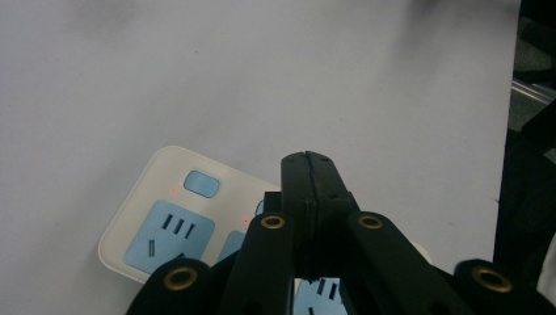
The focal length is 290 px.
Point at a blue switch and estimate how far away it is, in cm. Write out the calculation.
Position in the image: (199, 181)
Opposite edges: (187, 177), (217, 190)
Size in the image = sqrt((217 - 187)**2 + (190 - 177)**2) = 33 px
Real size ~ 1.8 cm
Distance from the camera = focal length * real size / size in the image = 290 * 1.8 / 33 = 15.8 cm
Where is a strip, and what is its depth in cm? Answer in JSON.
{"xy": [140, 223], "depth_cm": 14.5}
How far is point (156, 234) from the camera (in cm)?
14.4
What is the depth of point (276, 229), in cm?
6.5
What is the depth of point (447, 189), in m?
0.207
